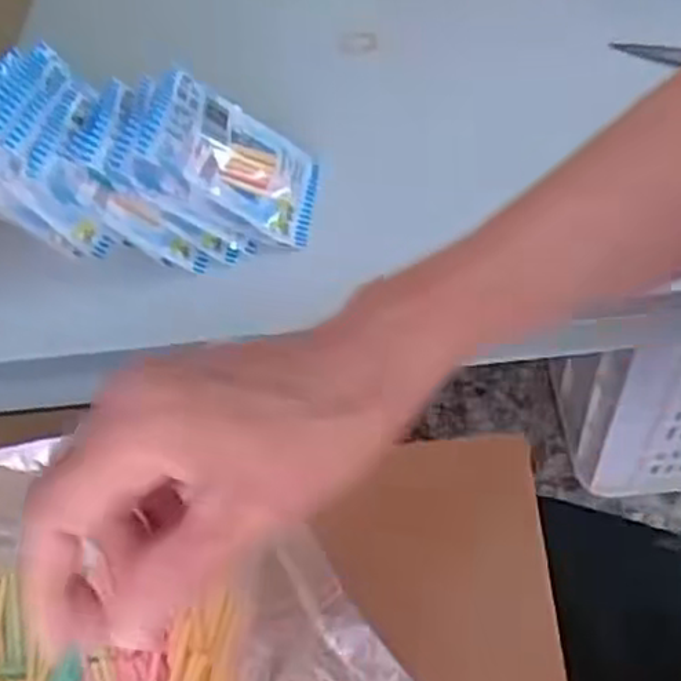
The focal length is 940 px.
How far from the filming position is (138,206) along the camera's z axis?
501 mm

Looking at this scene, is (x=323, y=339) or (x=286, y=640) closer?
(x=323, y=339)

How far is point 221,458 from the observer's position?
0.261 m

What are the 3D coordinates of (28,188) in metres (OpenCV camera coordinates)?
(-0.167, -0.081, 0.509)

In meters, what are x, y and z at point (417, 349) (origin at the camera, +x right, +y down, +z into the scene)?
(0.023, 0.003, 0.286)

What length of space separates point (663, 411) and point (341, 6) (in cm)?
108.2

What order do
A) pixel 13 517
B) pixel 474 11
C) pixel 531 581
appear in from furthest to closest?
pixel 474 11, pixel 13 517, pixel 531 581

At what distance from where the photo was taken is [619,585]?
20.98 inches

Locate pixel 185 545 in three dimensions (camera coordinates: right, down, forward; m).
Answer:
(-0.045, 0.060, 0.272)

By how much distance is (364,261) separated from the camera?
1.774 metres

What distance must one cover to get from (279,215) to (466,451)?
18.4 cm

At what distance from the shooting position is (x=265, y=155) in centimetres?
53.0

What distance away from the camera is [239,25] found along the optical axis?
1.659 metres

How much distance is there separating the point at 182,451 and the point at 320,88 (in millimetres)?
1716

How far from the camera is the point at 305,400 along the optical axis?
0.270 meters

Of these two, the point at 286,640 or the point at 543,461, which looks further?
the point at 543,461

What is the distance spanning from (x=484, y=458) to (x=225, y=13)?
4.476 ft

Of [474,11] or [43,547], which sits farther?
[474,11]

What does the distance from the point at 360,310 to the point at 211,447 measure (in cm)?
6.3

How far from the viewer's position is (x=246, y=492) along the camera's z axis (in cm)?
26.6

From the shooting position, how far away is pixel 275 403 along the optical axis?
10.50 inches

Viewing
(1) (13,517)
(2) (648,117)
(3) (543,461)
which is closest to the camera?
(2) (648,117)

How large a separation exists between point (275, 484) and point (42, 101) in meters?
0.324
